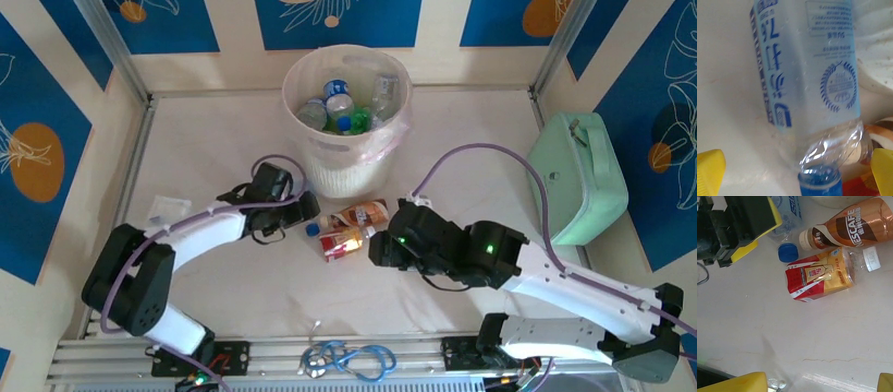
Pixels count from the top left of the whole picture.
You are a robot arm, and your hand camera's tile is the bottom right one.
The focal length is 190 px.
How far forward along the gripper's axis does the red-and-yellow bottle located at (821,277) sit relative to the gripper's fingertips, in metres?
0.18 m
